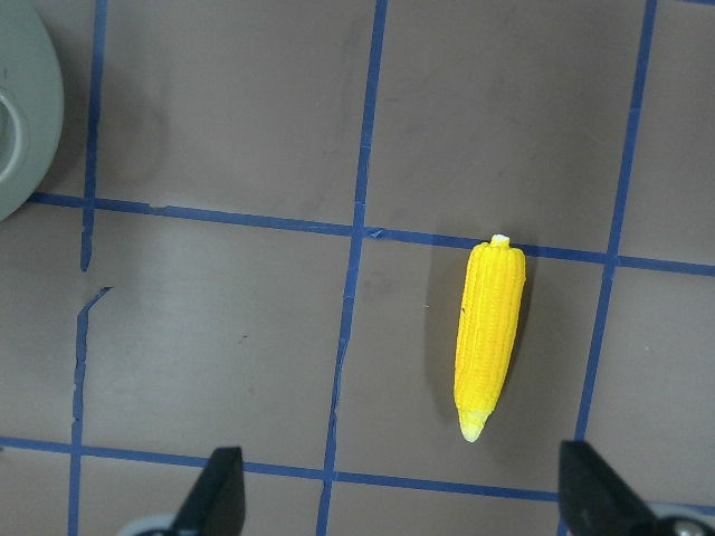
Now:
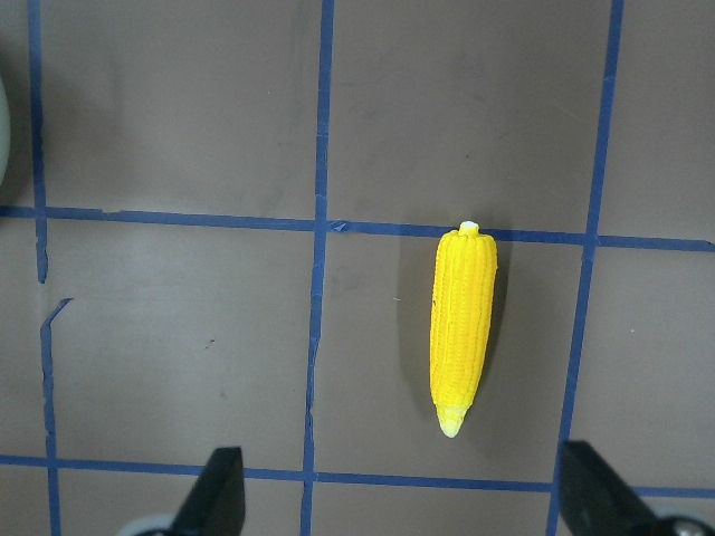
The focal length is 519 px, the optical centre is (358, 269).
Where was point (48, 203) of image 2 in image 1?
[97, 195]
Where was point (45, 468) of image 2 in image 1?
[68, 455]
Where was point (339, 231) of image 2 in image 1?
[374, 238]
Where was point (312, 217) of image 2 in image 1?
[350, 223]
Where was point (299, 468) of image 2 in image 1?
[320, 467]
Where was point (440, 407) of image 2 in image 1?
[463, 411]
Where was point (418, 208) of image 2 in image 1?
[451, 220]
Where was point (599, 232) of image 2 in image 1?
[619, 253]
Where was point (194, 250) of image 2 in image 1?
[235, 248]
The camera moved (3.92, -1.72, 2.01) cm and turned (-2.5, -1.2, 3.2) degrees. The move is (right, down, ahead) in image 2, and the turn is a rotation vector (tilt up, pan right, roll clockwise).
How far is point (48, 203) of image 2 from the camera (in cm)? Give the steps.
Same point in image 1: (97, 195)
Lens distortion: small
Corrected for the turn = (97, 195) rotated by (2.5, 1.2, -3.2) degrees = (105, 187)
Parallax in x = 105 - 48 = 57 px
Pixels from centre = 105 - 358 = -253 px
Depth = (focal length * move right - pixels from centre * move ahead) / parallax = (519 * 3.92 - (-253) * 2.01) / 57 = (2034.48 - (-508.53)) / 57 = 2543.01 / 57 = 44.6 cm
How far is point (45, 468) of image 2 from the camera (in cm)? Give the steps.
Same point in image 1: (68, 455)
Lens distortion: small
Corrected for the turn = (68, 455) rotated by (2.5, 1.2, -3.2) degrees = (96, 443)
Parallax in x = 96 - 45 = 51 px
Pixels from centre = 96 - 358 = -262 px
Depth = (focal length * move right - pixels from centre * move ahead) / parallax = (519 * 3.92 - (-262) * 2.01) / 51 = (2034.48 - (-526.62)) / 51 = 2561.1 / 51 = 50.2 cm
